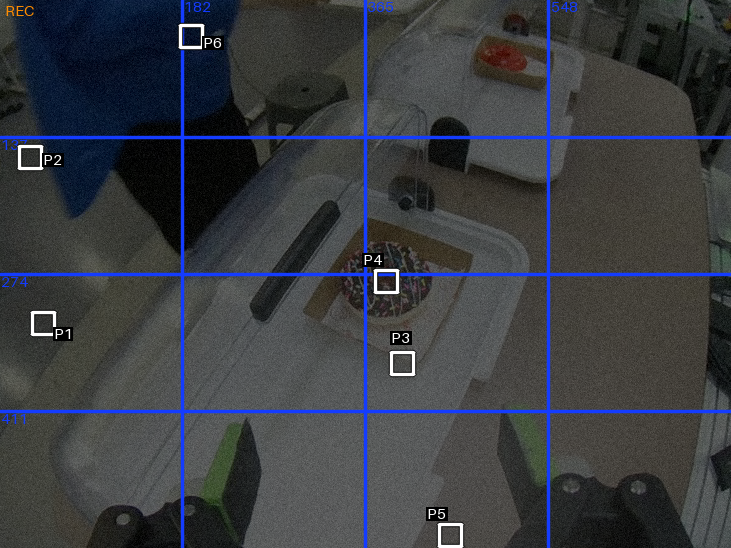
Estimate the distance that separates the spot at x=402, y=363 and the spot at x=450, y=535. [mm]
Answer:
173
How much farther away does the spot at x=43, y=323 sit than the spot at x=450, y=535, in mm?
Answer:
1201
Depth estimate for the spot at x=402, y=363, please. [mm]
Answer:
434
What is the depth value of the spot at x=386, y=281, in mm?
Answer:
446
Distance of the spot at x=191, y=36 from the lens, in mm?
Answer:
497
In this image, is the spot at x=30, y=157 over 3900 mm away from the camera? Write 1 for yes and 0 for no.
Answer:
0
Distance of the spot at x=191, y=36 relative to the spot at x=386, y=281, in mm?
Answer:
406
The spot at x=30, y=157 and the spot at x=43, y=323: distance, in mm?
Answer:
1444
